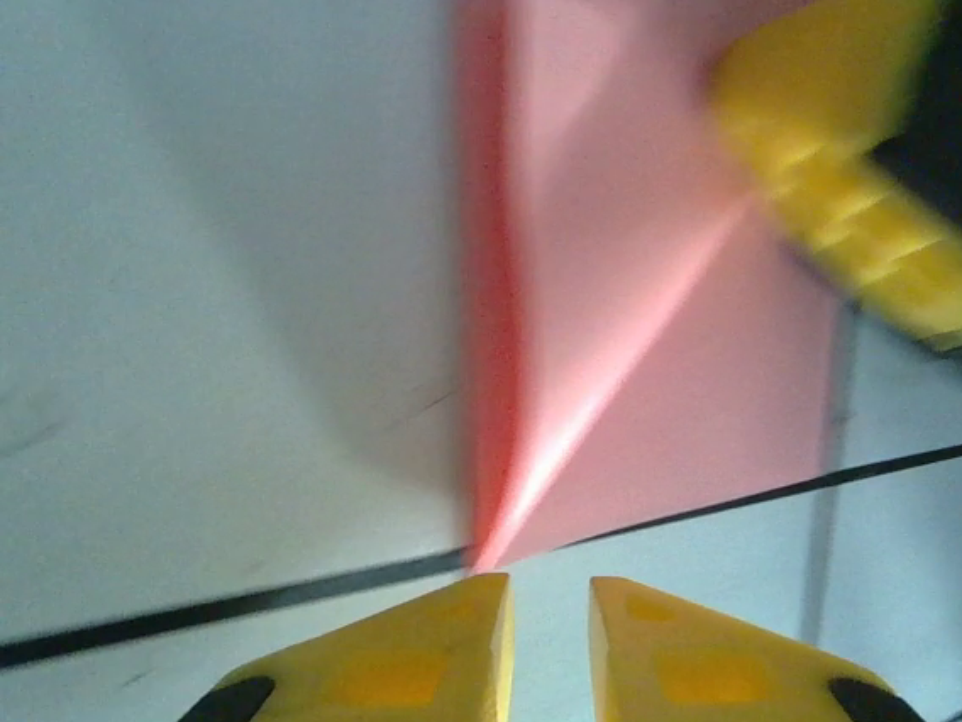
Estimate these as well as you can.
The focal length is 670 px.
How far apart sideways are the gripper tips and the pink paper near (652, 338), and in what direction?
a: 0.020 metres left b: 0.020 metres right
b: 0.020 metres right
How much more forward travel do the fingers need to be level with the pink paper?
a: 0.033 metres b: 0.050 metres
b: 0.050 metres
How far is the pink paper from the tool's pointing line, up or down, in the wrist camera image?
0.019 metres up
